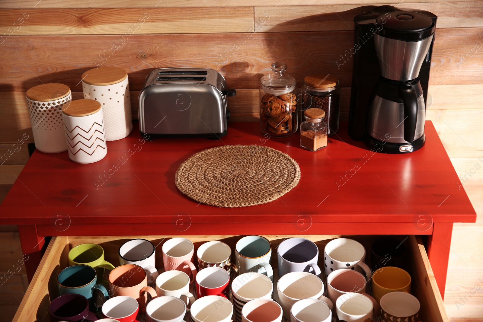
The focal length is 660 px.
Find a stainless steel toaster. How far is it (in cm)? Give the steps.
Position in the image: (184, 103)
Edges: (138, 106), (235, 94)
Size in pixels = sqrt((235 - 138)^2 + (106 - 94)^2) = 98 px
Real size ≈ 26.7 cm
Depth = focal length * real size / size in pixels = 660 * 26.7 / 98 = 179.8 cm
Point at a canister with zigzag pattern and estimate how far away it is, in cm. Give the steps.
Position in the image: (84, 131)
Edges: (79, 99), (89, 162)
Size in pixels = sqrt((89 - 79)^2 + (162 - 99)^2) = 64 px
Real size ≈ 16.6 cm
Depth = focal length * real size / size in pixels = 660 * 16.6 / 64 = 171.2 cm
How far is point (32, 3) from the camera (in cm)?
180.1
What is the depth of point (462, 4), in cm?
178.0
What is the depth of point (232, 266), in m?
1.60
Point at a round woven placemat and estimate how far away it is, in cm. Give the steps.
Position in the image: (237, 175)
Edges: (174, 179), (300, 172)
Size in pixels = sqrt((300 - 174)^2 + (179 - 172)^2) = 126 px
Real size ≈ 32.0 cm
Depth = focal length * real size / size in pixels = 660 * 32.0 / 126 = 167.6 cm
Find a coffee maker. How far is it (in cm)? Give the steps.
Position in the image: (391, 78)
Edges: (385, 152), (396, 8)
Size in pixels = sqrt((396 - 385)^2 + (152 - 8)^2) = 144 px
Real size ≈ 36.7 cm
Depth = focal length * real size / size in pixels = 660 * 36.7 / 144 = 168.2 cm
